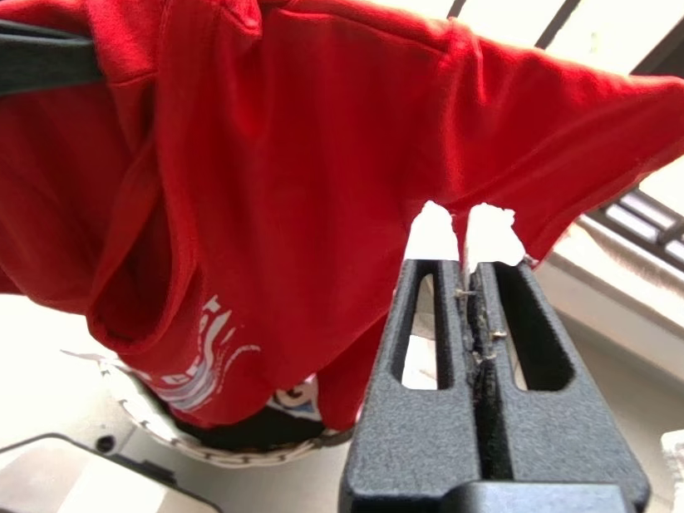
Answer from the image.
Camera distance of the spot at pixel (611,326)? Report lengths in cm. 99.2 centimeters.
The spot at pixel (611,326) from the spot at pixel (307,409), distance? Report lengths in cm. 65.1 centimeters.
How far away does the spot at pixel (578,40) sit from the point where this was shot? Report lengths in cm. 76.8 centimeters.
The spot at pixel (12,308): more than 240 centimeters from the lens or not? No.
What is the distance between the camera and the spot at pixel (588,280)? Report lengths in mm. 937 millimeters.
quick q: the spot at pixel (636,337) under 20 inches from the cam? No.
